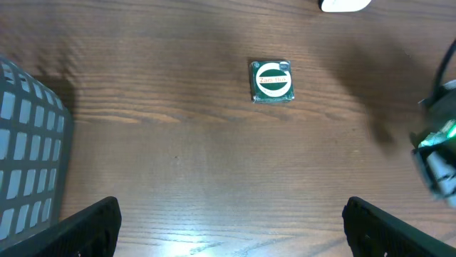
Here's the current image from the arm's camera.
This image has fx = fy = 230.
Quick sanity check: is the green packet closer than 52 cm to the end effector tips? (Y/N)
Y.

